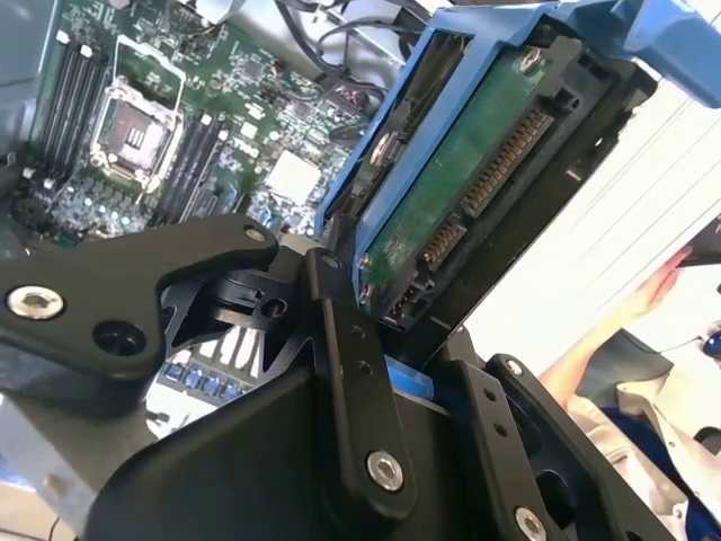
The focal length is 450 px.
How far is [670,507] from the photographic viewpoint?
850 mm

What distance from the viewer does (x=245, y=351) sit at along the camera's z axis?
524 millimetres

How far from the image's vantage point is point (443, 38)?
14.4cm

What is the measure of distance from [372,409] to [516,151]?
62mm

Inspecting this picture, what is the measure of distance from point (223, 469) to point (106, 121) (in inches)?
19.24

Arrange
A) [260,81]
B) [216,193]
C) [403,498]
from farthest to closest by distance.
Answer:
1. [216,193]
2. [260,81]
3. [403,498]

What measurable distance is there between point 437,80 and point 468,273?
65 mm

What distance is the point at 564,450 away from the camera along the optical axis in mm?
97

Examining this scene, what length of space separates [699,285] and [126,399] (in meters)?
0.837

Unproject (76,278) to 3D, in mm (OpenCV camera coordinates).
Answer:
(-45, 2, 71)

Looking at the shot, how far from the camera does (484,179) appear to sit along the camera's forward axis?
10.1 cm

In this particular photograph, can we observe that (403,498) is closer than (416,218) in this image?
Yes

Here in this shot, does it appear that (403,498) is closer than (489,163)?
Yes

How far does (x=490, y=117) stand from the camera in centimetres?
10.2

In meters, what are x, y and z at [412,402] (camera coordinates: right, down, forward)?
(0.012, 0.029, 0.096)

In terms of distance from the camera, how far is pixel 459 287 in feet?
0.358

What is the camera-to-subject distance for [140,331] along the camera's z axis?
0.069 meters

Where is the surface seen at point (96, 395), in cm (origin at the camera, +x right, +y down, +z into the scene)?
(-3.7, 1.8, 6.3)

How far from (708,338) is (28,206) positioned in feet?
3.451

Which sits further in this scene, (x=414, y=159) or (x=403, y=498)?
(x=414, y=159)

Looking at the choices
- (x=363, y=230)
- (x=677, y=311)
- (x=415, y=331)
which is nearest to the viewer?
(x=415, y=331)

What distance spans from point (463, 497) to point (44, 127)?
53.7cm

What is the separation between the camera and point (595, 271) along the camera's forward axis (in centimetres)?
58.3
